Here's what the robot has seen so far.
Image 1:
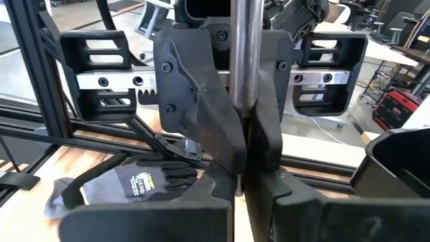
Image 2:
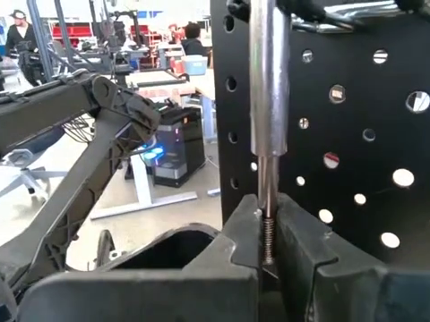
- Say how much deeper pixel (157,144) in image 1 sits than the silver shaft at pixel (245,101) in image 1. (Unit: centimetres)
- By about 35 cm.
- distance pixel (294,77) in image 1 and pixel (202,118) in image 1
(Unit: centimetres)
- Around 8 cm, point to point.
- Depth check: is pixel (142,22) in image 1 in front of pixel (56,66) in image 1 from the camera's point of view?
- No.
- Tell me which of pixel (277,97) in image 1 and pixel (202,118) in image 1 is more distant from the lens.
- Pixel (277,97) in image 1 is further.
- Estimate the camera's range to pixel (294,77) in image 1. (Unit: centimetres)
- Maybe 15 cm.
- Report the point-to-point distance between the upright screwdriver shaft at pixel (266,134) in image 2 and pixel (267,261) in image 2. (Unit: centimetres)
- About 4 cm.
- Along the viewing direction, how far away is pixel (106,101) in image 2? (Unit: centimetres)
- Its depth is about 38 cm.
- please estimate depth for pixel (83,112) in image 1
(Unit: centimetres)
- Its depth is about 14 cm.
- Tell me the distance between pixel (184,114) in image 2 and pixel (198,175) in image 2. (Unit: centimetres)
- That's roughly 53 cm.
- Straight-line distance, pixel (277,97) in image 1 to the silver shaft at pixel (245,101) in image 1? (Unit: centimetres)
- My estimate is 6 cm.
